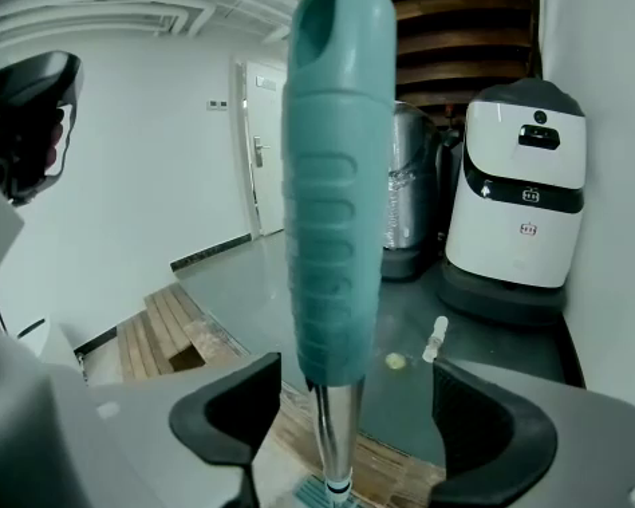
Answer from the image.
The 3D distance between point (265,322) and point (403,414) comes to 77.4 centimetres.
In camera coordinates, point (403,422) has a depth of 47.4 centimetres.
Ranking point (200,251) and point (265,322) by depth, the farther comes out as point (200,251).
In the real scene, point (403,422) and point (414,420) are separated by 3.6 centimetres, point to point.
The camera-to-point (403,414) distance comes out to 49.7 centimetres.
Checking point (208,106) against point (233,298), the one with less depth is point (233,298).
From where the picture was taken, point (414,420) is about 47.1 centimetres away.
